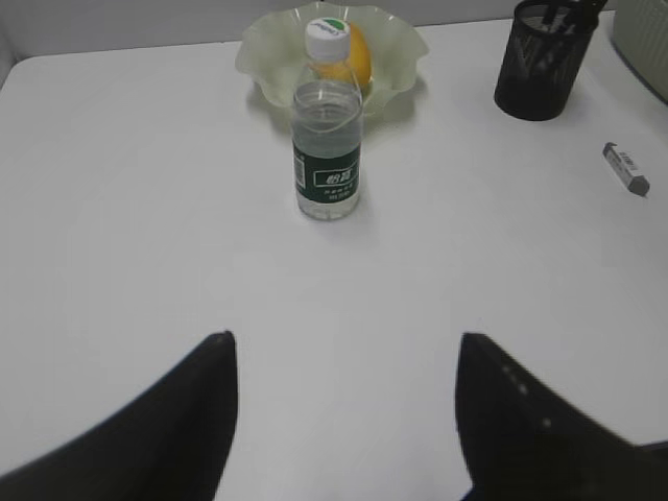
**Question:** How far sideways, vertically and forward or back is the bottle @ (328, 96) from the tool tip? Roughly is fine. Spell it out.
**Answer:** left by one centimetre, up by three centimetres, forward by thirty centimetres

